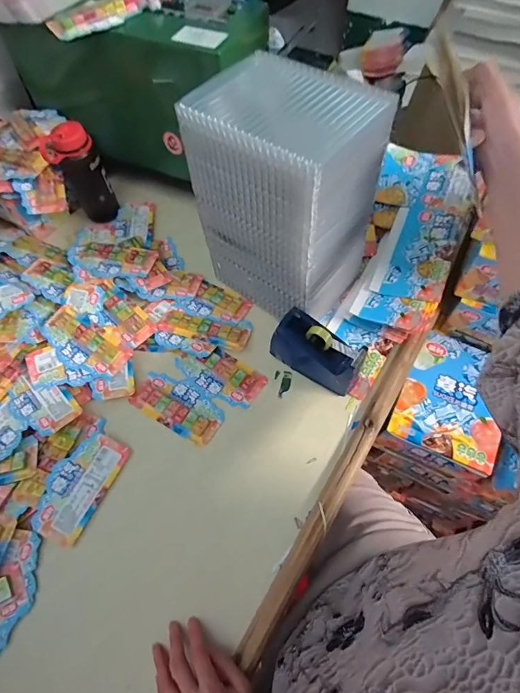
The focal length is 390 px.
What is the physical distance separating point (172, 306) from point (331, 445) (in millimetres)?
345

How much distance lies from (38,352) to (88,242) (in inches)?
9.15

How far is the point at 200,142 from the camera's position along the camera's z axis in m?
0.465

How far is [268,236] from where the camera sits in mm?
506

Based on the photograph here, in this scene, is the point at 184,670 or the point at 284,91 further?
the point at 284,91

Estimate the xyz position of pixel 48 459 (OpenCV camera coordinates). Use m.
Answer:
(-0.300, 0.161, 0.533)

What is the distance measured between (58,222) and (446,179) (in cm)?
72.7

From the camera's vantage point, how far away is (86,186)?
721mm

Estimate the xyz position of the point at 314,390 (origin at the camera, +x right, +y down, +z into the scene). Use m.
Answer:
(0.081, 0.069, 0.591)

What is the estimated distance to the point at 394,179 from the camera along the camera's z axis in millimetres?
755

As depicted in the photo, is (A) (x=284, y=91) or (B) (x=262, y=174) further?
(A) (x=284, y=91)

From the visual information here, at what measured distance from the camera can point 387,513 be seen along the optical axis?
0.563 metres

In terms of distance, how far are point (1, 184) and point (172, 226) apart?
0.289 metres

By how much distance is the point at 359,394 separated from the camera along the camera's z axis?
0.586 m

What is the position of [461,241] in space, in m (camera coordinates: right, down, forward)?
(0.317, -0.163, 0.639)

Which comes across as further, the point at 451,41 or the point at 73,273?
the point at 451,41

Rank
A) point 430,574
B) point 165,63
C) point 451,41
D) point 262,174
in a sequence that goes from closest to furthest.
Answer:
1. point 430,574
2. point 262,174
3. point 165,63
4. point 451,41

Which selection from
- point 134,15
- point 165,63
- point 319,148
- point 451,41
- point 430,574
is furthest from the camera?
point 451,41

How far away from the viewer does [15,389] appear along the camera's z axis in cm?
58.1

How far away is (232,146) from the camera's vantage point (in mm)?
440

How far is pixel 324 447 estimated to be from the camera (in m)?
0.564

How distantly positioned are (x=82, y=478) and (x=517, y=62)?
1.997 metres

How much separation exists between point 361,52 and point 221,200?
1.816 meters
